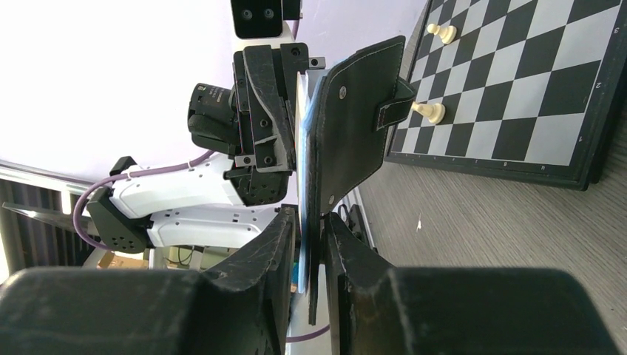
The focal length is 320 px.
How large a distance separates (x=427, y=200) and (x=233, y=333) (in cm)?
37.2

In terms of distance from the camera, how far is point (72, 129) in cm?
72.3

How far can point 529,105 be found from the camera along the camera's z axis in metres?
0.252

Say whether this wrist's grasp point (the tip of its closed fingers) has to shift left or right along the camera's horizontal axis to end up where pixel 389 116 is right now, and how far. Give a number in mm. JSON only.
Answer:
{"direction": "right", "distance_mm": 39}

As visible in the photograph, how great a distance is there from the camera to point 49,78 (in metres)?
0.659

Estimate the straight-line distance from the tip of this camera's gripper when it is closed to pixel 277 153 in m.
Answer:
0.100

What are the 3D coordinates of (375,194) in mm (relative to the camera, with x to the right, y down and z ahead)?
(104, 26, 549)

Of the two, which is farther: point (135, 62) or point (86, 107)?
point (86, 107)

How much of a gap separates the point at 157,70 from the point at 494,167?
2.140 feet

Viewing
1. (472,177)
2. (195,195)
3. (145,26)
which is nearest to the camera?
(472,177)

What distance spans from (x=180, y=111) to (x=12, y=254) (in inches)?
121.41

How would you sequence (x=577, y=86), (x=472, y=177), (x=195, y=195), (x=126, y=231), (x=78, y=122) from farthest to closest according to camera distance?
(x=78, y=122), (x=126, y=231), (x=195, y=195), (x=472, y=177), (x=577, y=86)

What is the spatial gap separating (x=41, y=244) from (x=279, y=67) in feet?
12.857

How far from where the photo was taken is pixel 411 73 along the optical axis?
481 millimetres

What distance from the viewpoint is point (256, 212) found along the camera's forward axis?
0.501m

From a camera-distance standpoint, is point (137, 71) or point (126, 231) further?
point (137, 71)

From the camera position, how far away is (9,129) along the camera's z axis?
71.9 centimetres

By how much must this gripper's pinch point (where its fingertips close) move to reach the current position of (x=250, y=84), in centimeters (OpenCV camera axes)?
(-4.8, -9.0, 10.0)

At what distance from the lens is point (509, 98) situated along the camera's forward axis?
0.899 ft

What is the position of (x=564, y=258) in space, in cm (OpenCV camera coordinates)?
(17.0, 5.4, 21.5)

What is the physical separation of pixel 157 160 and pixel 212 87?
0.519 metres

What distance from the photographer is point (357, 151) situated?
0.490ft

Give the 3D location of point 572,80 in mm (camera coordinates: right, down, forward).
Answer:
(180, -68, 221)

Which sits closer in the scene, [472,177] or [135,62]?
[472,177]

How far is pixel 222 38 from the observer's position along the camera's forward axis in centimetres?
62.8

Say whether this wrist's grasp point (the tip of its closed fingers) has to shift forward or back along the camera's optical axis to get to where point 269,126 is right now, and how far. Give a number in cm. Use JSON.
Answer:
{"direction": "forward", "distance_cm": 10.0}

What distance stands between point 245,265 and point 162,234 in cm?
45.3
